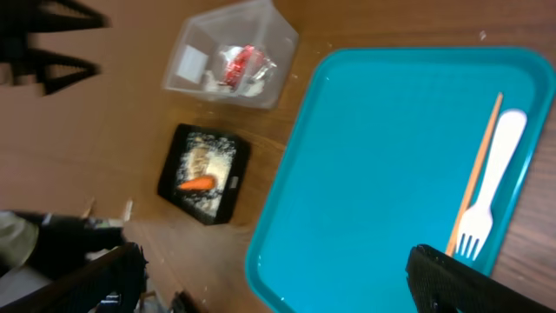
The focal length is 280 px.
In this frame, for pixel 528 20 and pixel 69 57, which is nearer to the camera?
pixel 528 20

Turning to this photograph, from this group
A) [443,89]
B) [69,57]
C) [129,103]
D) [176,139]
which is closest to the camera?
[443,89]

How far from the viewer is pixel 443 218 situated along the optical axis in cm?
31.1

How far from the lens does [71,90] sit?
71.4 cm

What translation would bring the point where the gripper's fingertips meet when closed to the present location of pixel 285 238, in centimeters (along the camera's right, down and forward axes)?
(1.6, 9.7, 35.4)

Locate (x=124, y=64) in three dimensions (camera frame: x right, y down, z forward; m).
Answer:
(-0.411, -0.248, 0.764)

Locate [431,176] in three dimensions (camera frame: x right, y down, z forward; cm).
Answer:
(18.3, 2.5, 33.0)

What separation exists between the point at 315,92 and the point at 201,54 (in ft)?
1.259

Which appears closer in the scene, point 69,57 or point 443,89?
point 443,89

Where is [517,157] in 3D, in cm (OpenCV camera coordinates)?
(24.0, 0.2, 27.6)

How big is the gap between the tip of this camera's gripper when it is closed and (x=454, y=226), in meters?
0.285

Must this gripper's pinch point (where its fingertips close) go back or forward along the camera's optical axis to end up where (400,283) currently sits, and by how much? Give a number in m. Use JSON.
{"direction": "forward", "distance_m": 0.228}

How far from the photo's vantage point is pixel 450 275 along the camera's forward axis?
0.072 meters

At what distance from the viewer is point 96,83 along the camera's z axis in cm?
74.0

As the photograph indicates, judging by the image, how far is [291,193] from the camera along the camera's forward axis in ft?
1.521

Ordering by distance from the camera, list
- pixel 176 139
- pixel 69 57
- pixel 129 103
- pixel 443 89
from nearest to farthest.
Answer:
pixel 443 89 → pixel 69 57 → pixel 176 139 → pixel 129 103

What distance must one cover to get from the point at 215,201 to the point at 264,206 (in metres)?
0.153

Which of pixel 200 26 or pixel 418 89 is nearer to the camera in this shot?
pixel 418 89

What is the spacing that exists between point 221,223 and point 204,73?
40.3 cm

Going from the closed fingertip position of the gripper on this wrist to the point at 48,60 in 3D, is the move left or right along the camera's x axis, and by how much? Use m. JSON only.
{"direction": "left", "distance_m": 0.305}

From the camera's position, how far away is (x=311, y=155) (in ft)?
1.495

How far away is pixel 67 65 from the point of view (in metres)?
0.387

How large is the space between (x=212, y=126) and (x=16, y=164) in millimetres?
509

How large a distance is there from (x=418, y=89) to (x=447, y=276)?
34.5 cm

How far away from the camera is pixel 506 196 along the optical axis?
0.273 m

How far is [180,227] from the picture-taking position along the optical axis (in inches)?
26.03

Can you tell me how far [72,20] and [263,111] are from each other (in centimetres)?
33.2
